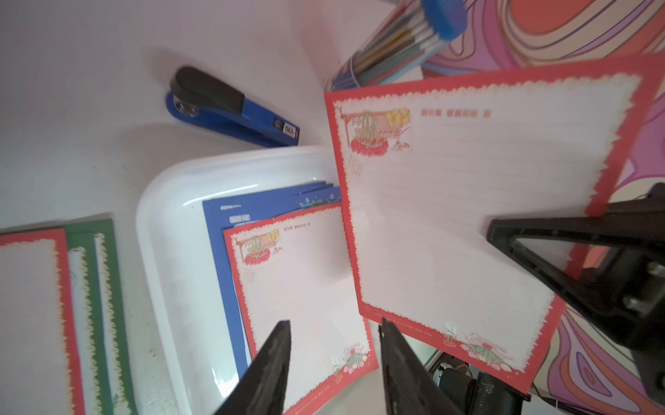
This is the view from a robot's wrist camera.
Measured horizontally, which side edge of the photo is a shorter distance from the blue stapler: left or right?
Left

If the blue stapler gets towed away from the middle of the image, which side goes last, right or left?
Right

